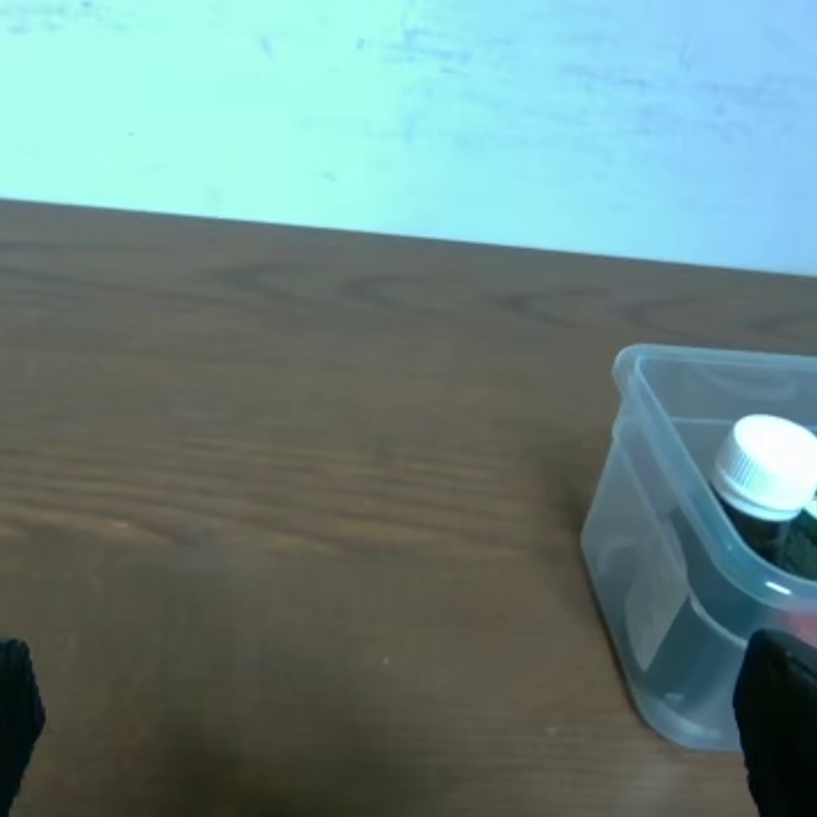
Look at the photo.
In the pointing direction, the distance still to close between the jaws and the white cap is 12.6 cm.
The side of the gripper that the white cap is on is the right.
